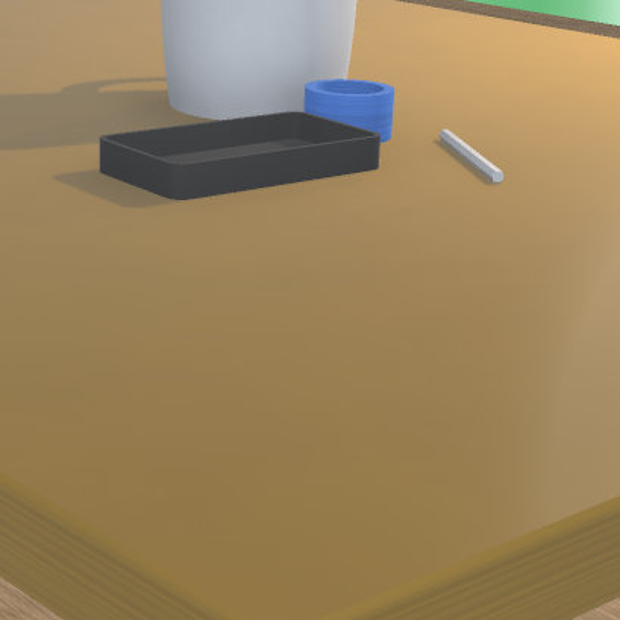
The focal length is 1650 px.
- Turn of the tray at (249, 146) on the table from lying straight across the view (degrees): 40
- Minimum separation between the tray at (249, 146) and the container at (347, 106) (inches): 0.4
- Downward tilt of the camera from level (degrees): 18
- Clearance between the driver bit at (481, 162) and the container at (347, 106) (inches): 0.9
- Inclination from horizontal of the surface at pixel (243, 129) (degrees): 90
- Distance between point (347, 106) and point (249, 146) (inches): 2.0
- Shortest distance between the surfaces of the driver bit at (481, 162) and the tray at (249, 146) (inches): 1.7
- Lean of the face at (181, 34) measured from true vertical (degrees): 4
